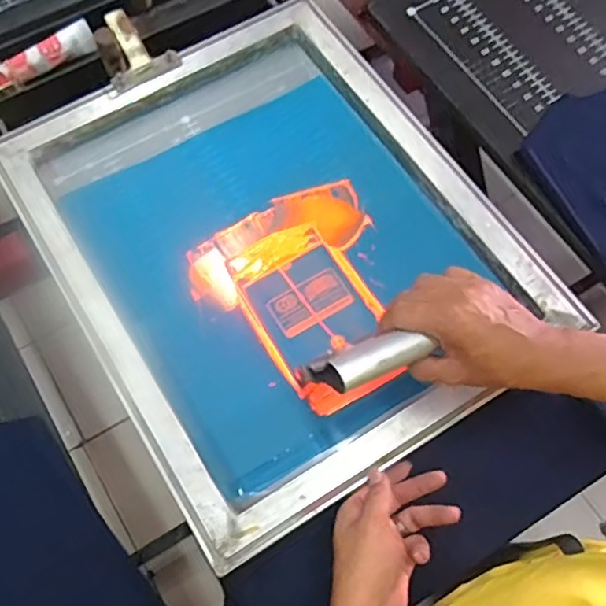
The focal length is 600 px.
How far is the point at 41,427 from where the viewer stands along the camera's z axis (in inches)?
21.83

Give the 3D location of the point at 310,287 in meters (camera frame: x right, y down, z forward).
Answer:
(0.007, -0.014, 0.618)

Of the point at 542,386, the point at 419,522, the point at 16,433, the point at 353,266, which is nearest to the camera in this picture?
the point at 542,386

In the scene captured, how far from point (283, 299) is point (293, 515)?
0.704 ft

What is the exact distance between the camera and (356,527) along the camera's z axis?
0.453 meters

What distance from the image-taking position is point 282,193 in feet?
2.192

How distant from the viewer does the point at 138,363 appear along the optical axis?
560mm

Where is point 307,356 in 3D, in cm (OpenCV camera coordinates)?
(0.4, 5.3, 58.9)

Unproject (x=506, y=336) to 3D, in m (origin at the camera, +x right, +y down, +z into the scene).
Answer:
(0.149, 0.026, 0.446)

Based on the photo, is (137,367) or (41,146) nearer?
(137,367)

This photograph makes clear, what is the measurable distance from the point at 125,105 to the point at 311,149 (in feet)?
0.700

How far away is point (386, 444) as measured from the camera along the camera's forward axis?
530 mm

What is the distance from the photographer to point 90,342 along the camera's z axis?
22.31 inches

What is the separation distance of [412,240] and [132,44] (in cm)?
38.6

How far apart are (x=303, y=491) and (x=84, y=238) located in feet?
1.115

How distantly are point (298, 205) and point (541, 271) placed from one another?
25.6 cm

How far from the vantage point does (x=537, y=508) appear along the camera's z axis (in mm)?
623

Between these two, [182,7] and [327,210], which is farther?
[182,7]

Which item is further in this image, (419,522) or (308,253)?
(308,253)

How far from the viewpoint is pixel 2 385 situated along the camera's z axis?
571 millimetres

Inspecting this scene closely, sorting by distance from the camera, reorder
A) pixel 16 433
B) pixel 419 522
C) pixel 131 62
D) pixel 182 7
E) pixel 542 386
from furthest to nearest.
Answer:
pixel 182 7
pixel 131 62
pixel 16 433
pixel 419 522
pixel 542 386

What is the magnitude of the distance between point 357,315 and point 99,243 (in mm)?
275

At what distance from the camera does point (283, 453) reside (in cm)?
54.9
